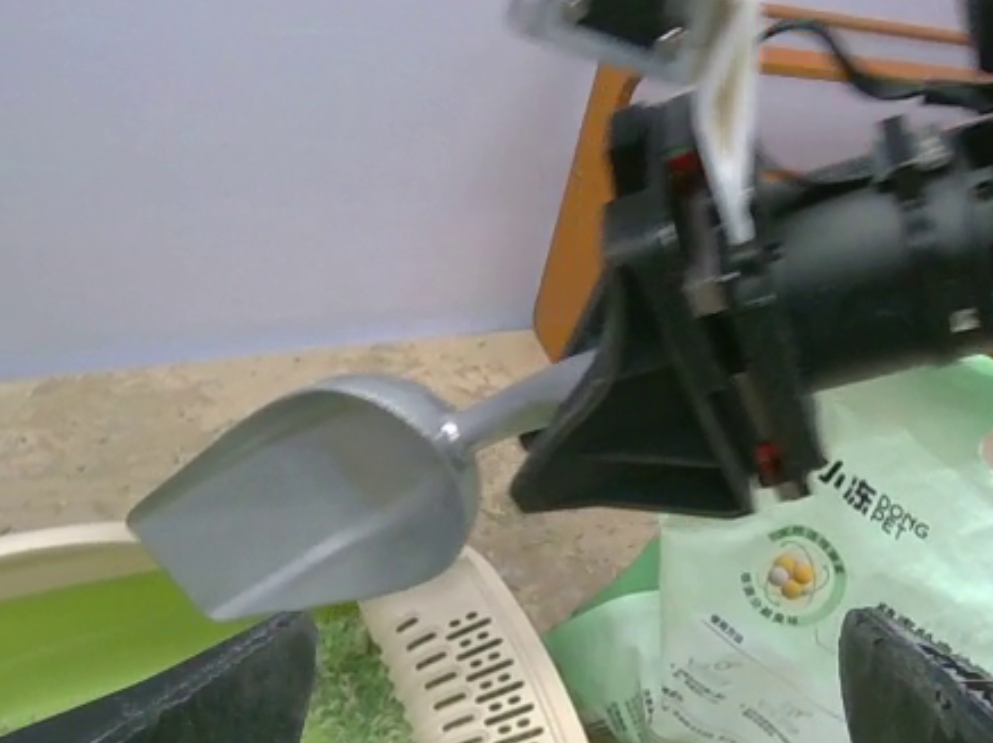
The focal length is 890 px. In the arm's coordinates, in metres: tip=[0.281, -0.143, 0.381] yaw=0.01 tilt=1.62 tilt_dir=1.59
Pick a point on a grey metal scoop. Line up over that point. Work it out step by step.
Grey metal scoop: at (337, 494)
Where the gripper would land: below the image
Gap right in the image: about -0.064 m
Gap up in the image: about 0.133 m
Image right, in the arm's axes = (cos(yaw), sin(yaw)) = (cos(0.01), sin(0.01)) = (1.000, 0.010)
Image up, in the arm's axes = (-sin(yaw), cos(yaw)) = (-0.010, 1.000)
Move = gap right * image right + gap up * image up = -0.064 * (1.000, 0.010) + 0.133 * (-0.010, 1.000) = (-0.065, 0.132) m
Goal = tip + move = (0.281, -0.143) + (-0.065, 0.132) = (0.216, -0.011) m
Distance to move = sqrt((-0.065)^2 + 0.132^2) = 0.147 m
Lined up before the move (within 0.02 m)? 0.147 >= 0.02, so no
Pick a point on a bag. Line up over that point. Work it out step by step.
Bag: at (701, 660)
Where the gripper would land: below the image
Gap right in the image: about 0.108 m
Gap up in the image: about 0.158 m
Image right, in the arm's axes = (cos(yaw), sin(yaw)) = (cos(0.01), sin(0.01)) = (1.000, 0.010)
Image up, in the arm's axes = (-sin(yaw), cos(yaw)) = (-0.010, 1.000)
Move = gap right * image right + gap up * image up = 0.108 * (1.000, 0.010) + 0.158 * (-0.010, 1.000) = (0.106, 0.159) m
Goal = tip + move = (0.281, -0.143) + (0.106, 0.159) = (0.387, 0.016) m
Distance to move = sqrt(0.106^2 + 0.159^2) = 0.191 m
Lined up before the move (within 0.02 m)? 0.191 >= 0.02, so no
